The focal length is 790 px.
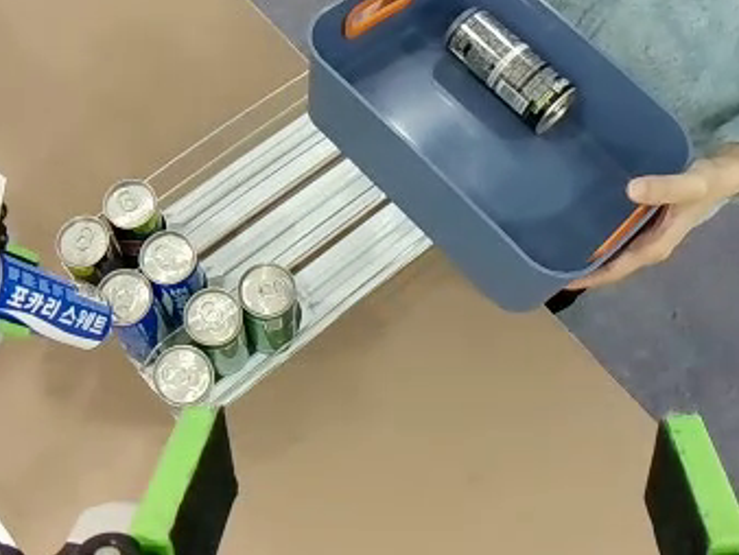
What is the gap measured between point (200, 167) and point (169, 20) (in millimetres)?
218

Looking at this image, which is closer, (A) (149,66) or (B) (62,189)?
(B) (62,189)

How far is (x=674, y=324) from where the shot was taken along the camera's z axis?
71.71 inches

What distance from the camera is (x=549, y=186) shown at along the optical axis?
0.68 metres

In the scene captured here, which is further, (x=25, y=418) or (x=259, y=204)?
(x=259, y=204)

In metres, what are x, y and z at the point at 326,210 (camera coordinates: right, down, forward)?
(-0.047, -0.073, 0.862)

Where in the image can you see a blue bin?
[385, 138]

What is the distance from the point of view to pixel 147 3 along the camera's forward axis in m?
0.95

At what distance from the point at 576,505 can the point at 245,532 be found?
13.18 inches

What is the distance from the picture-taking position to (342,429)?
0.79 m

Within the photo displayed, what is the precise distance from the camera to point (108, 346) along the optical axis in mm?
795

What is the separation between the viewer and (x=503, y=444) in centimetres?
79.0

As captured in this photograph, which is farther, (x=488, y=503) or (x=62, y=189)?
(x=62, y=189)

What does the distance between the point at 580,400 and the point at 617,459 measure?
7.6 centimetres

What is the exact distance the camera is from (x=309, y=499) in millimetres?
758

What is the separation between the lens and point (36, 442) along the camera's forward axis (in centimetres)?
75.4

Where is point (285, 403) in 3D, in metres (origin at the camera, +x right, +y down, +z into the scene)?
(-0.086, 0.128, 0.790)

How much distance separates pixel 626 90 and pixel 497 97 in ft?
0.40
